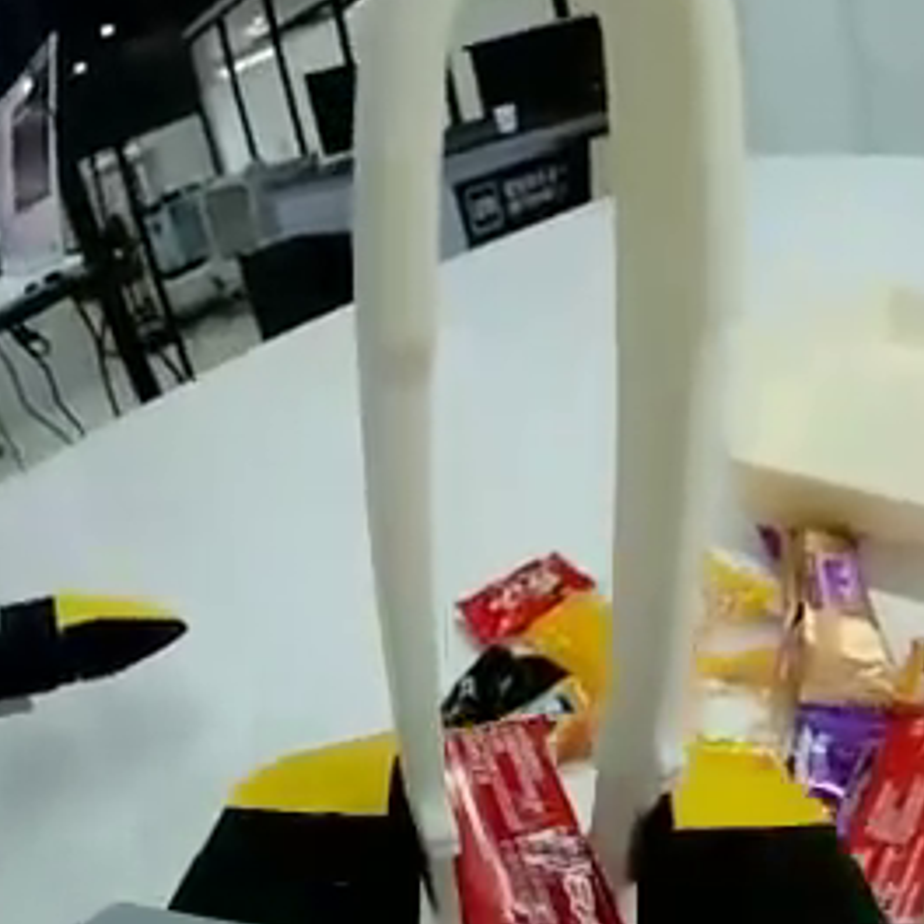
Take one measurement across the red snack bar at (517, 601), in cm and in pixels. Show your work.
Physical span: about 4.4 cm
Endpoints: (470, 628), (576, 568)
Span in the image = sqrt((576 - 470)^2 + (628 - 568)^2) = 122 px
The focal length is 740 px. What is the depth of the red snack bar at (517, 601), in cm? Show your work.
Distance from the camera = focal length * physical span / span in the image = 740 * 4.4 / 122 = 26.7 cm
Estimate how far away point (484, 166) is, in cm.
222.0
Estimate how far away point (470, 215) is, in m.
2.241
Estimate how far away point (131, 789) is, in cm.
21.3
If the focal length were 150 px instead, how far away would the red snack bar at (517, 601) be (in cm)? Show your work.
Distance from the camera = focal length * physical span / span in the image = 150 * 4.4 / 122 = 5.4 cm
